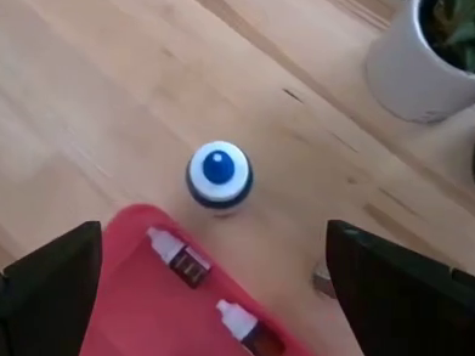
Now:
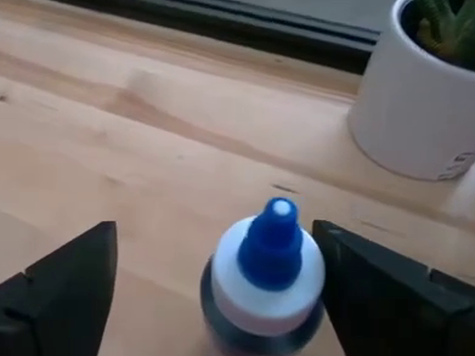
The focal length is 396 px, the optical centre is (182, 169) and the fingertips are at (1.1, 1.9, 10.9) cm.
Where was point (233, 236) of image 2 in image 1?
[200, 156]
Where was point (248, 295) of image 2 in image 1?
[204, 184]
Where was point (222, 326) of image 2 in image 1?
[193, 191]
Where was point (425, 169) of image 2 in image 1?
[404, 111]
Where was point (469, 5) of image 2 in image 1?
out of view
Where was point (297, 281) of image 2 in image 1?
[229, 182]
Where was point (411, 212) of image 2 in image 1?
[375, 138]
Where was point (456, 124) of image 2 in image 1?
[428, 91]
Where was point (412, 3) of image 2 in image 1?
out of view
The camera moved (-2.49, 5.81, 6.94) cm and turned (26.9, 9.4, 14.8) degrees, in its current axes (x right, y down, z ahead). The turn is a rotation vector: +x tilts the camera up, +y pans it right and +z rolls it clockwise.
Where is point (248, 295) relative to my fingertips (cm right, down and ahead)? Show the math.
Same point in image 1: (204, 184)
Lens distortion: small
Without the rotation = (204, 184) rotated by (-26.9, -9.4, -14.8) degrees = (167, 389)
Disparity in y = 389 - 295 = 94 px
Pixels from centre = 389 - 169 = 220 px
Depth = (focal length * move down - pixels from centre * move ahead) / disparity = (396 * 5.81 - 220 * 6.94) / 94 = (2300.76 - 1526.8) / 94 = 773.96 / 94 = 8.2 cm
Right of the camera = (x - centre x) * depth / focal length = (248 - 182) * 8.2 / 396 = 1.4 cm
Down from the camera = (y - centre y) * depth / focal length = (295 - 169) * 8.2 / 396 = 2.6 cm
Offset = (right, down, depth) - fingertips = (1.4, 2.6, 8.2) - (1.1, 1.9, 10.9) = (0.3, 0.7, -2.7) cm
Is that point where the fingertips would close? maybe
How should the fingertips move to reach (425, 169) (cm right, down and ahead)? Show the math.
Same point in image 1: (404, 111)
Lens distortion: small
Without the rotation = (404, 111) rotated by (-26.9, -9.4, -14.8) degrees = (330, 252)
Disparity in x = 330 - 425 = -95 px
Pixels from centre = 330 - 182 = 148 px
Depth = (focal length * move right - pixels from centre * move ahead) / disparity = (396 * (-2.49) - 148 * 6.94) / (-95) = (-986.04 - 1027.12) / (-95) = -2013.16 / (-95) = 21.2 cm
Right of the camera = (x - centre x) * depth / focal length = (425 - 182) * 21.2 / 396 = 13.0 cm
Down from the camera = (y - centre y) * depth / focal length = (169 - 169) * 21.2 / 396 = 0.0 cm
Offset = (right, down, depth) - fingertips = (13.0, 0.0, 21.2) - (1.1, 1.9, 10.9) = (11.9, -1.9, 10.3) cm
Is that point where the fingertips would close? no
